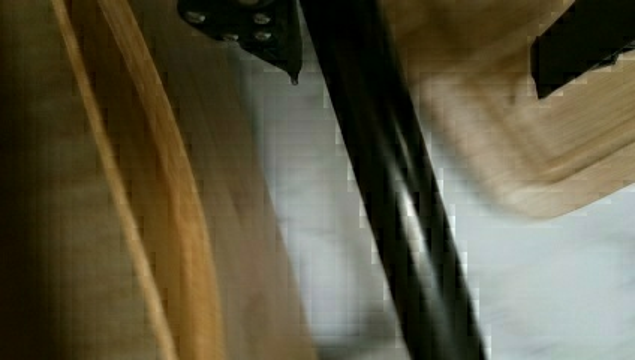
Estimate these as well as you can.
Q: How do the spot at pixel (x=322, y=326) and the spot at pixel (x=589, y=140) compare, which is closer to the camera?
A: The spot at pixel (x=589, y=140).
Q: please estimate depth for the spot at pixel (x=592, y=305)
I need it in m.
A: 0.208 metres.
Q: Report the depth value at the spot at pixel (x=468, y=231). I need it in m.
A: 0.212 metres.
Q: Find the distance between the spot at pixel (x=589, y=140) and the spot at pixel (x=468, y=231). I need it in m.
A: 0.063 metres.
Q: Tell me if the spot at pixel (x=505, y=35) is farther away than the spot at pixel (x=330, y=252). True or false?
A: False.
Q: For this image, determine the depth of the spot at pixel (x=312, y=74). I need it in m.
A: 0.214 metres.
